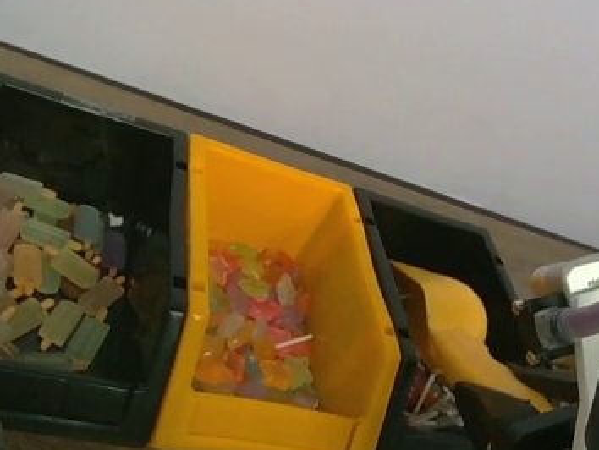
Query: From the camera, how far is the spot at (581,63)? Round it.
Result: Approximately 63 cm.
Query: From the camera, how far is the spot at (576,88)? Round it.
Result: Approximately 65 cm.
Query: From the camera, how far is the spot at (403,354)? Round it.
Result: Approximately 36 cm.
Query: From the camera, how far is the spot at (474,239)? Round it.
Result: Approximately 49 cm.
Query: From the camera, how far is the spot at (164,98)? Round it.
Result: Approximately 60 cm.
